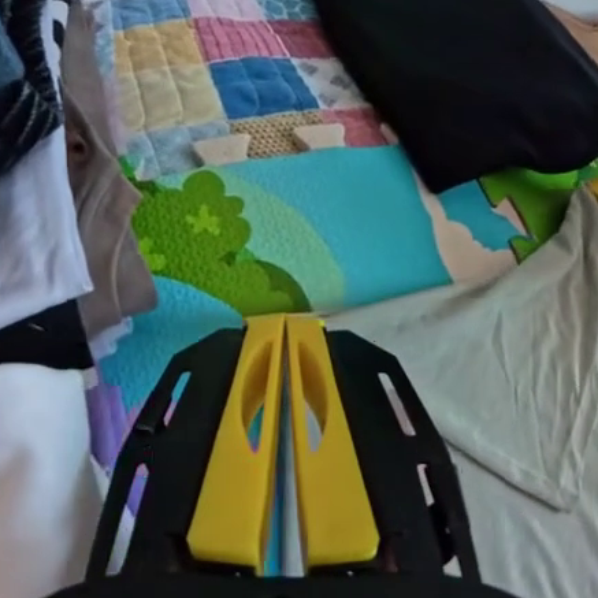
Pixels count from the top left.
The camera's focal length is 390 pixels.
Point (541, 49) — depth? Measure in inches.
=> Depth: 17.8 inches.
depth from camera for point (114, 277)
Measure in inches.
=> Around 10.3 inches.
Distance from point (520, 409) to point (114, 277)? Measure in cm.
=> Estimated: 42.2 centimetres.
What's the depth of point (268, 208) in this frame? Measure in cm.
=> 39.7 centimetres, roughly.
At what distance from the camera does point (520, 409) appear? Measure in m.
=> Roughly 0.378 metres from the viewpoint.
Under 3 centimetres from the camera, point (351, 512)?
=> no
